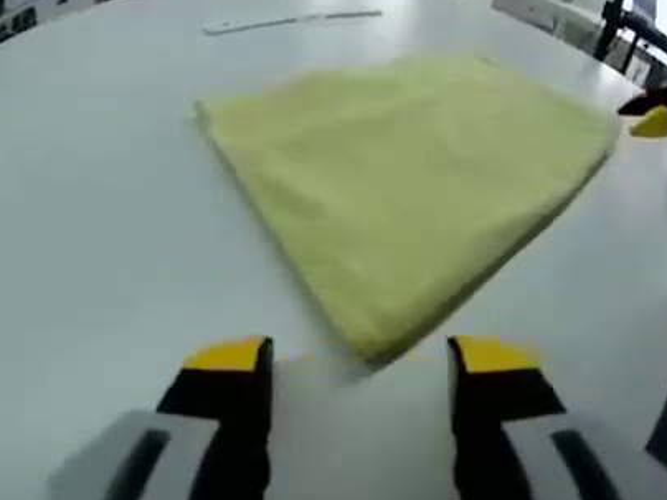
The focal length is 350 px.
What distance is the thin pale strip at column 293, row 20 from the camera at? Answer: 43 centimetres
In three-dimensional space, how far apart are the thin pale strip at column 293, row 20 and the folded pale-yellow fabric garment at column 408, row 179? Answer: 38 centimetres
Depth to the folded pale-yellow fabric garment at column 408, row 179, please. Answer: 21 centimetres
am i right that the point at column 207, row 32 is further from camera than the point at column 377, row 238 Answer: yes
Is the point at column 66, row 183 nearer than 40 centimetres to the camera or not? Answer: yes
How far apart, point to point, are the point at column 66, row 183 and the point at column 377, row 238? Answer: 22 centimetres
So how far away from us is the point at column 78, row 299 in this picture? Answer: 14 centimetres
